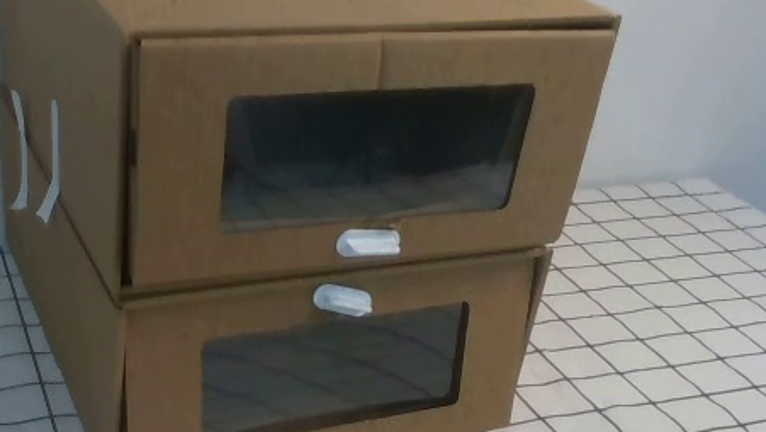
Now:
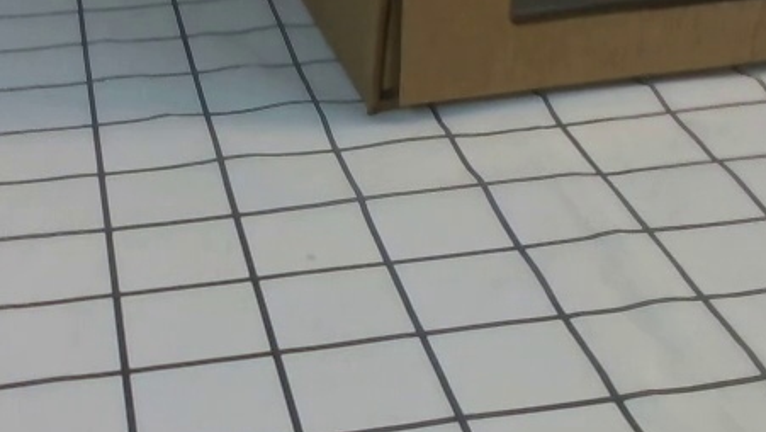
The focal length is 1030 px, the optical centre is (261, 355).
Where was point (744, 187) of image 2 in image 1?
out of view
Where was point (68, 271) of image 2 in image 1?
out of view
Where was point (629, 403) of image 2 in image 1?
out of view
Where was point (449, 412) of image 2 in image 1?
out of view
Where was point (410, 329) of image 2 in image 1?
out of view
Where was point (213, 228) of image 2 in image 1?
out of view
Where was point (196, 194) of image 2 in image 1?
out of view
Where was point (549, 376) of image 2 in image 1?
out of view
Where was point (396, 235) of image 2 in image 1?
out of view
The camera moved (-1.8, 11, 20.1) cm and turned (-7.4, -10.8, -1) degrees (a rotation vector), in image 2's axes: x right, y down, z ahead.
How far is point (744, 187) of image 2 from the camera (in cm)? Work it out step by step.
Same point in image 1: out of view, so can't triangulate
Depth ≈ 39.3 cm
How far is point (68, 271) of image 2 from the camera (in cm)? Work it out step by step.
Same point in image 1: out of view, so can't triangulate
Depth ≈ 36.0 cm
